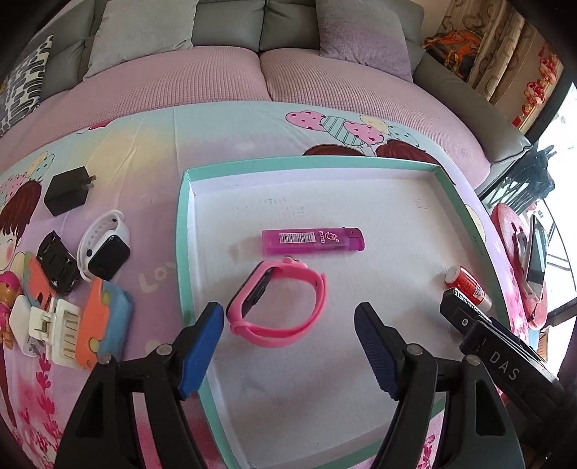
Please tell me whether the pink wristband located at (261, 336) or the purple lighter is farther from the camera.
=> purple lighter
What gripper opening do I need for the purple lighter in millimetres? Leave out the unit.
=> 18
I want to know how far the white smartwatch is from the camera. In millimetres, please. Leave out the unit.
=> 120
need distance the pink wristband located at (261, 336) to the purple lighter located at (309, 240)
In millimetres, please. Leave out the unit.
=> 77
